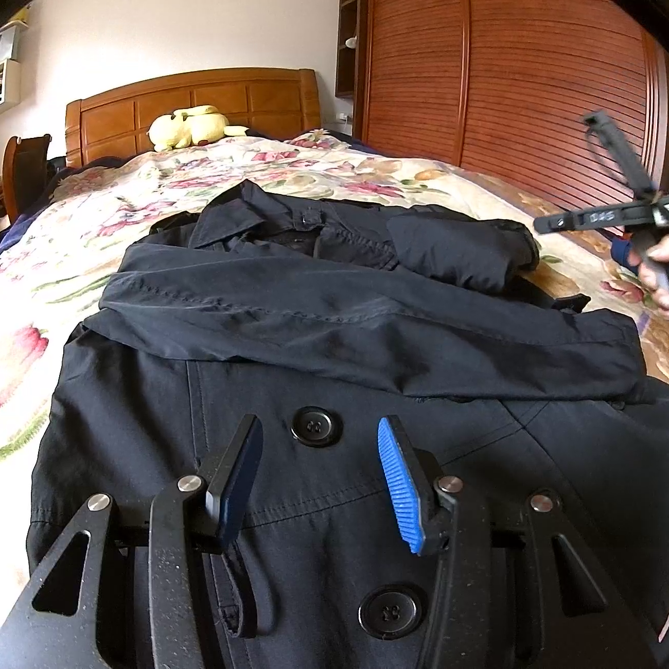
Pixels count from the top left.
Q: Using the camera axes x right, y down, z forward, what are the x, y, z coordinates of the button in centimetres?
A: -0.4, 4.0, 15.8
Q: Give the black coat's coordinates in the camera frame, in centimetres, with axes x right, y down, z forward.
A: 0.5, 0.9, 19.1
